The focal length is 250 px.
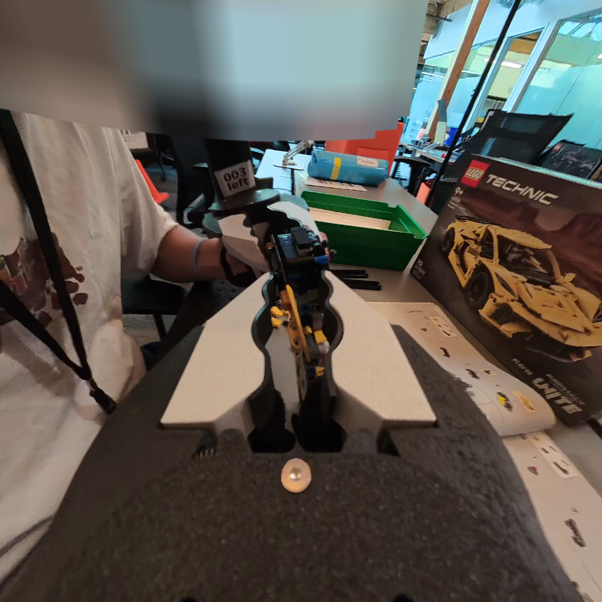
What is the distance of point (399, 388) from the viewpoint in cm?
7.1

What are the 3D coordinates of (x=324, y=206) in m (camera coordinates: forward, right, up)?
(0.721, 0.066, 0.270)

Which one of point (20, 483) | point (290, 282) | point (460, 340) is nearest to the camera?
point (290, 282)

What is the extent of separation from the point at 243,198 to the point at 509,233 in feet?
1.376

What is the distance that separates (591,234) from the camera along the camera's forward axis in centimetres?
31.7

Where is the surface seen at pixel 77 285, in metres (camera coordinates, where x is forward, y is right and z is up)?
(0.258, -0.229, 0.016)

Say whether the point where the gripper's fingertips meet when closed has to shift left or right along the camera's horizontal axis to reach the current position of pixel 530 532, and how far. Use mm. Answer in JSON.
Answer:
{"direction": "right", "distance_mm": 42}

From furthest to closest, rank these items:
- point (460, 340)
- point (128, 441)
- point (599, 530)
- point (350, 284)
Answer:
1. point (350, 284)
2. point (460, 340)
3. point (599, 530)
4. point (128, 441)

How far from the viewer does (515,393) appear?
1.100ft

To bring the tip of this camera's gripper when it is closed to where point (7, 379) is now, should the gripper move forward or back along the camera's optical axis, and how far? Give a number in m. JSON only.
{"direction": "forward", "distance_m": 0.044}

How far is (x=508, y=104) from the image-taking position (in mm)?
4619

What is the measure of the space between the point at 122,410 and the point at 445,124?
4.090 meters

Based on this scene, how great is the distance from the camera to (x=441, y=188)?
4.436ft

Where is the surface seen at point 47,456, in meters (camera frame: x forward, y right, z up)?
(0.214, -0.215, -0.131)

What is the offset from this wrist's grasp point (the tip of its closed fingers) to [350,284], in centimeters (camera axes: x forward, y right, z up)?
(38.8, 10.6, 1.9)

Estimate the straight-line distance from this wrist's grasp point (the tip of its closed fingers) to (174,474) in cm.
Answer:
11.6

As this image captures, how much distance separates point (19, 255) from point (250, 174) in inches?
8.33

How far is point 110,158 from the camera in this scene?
29.0cm

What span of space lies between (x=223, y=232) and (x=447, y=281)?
481 millimetres

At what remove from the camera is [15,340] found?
205 mm

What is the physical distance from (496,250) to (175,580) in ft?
1.756

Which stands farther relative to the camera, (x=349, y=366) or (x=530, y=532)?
(x=349, y=366)

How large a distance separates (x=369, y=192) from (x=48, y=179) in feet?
3.858

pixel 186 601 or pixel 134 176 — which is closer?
pixel 186 601

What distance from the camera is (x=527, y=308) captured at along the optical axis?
0.386 meters

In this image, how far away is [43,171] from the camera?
0.726 feet
